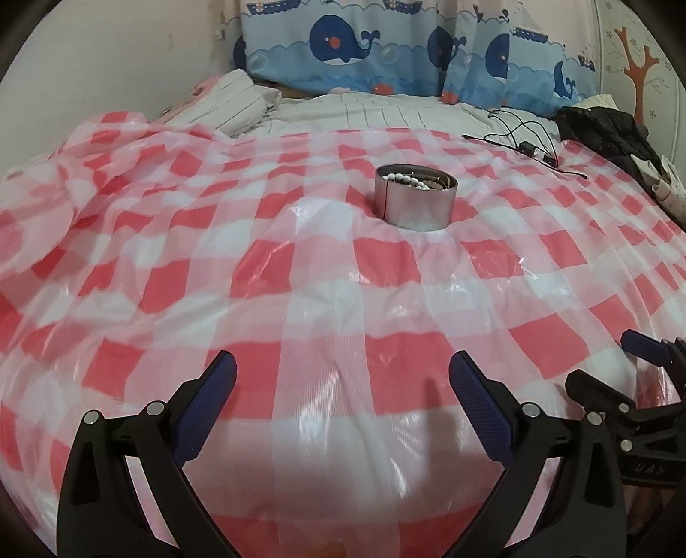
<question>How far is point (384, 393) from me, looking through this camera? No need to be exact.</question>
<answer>I'd say 133 millimetres.</answer>
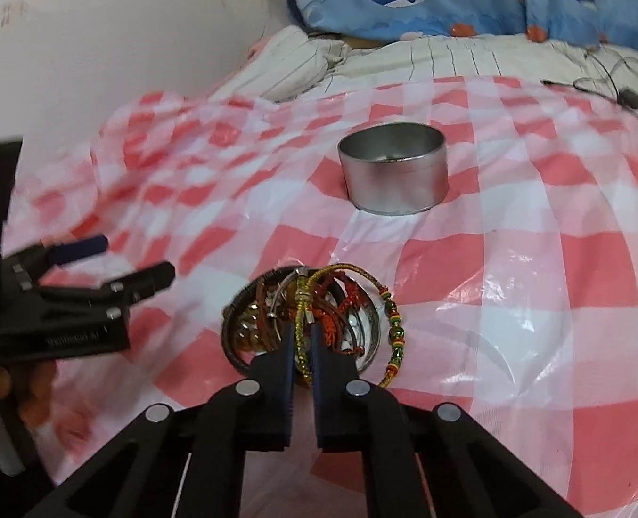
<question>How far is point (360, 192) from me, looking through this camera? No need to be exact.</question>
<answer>I'd say 243 millimetres.</answer>
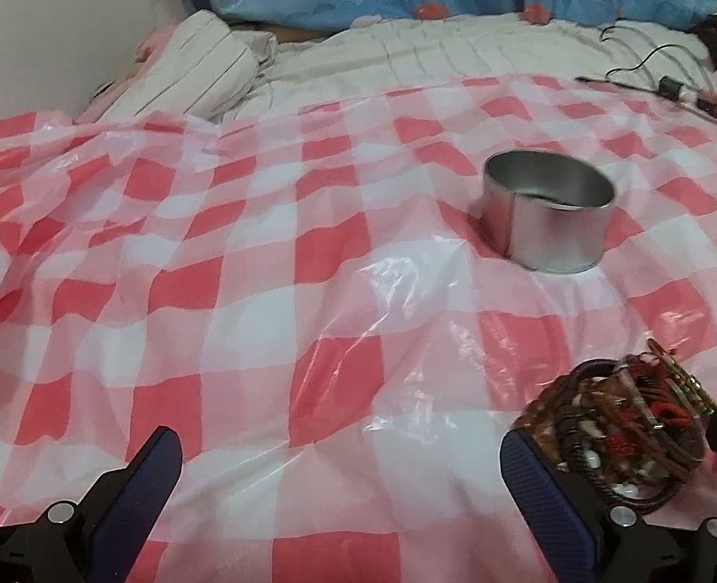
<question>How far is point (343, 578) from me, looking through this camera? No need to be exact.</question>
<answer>I'd say 126 millimetres.</answer>
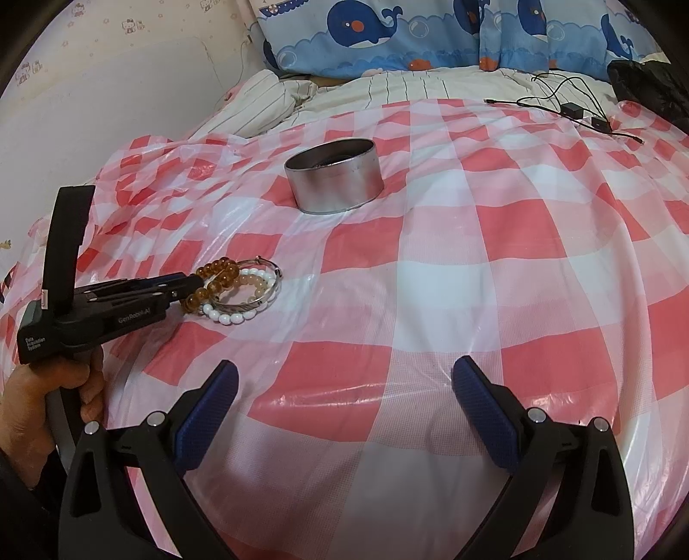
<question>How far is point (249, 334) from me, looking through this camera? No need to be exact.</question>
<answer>I'd say 161 millimetres.</answer>
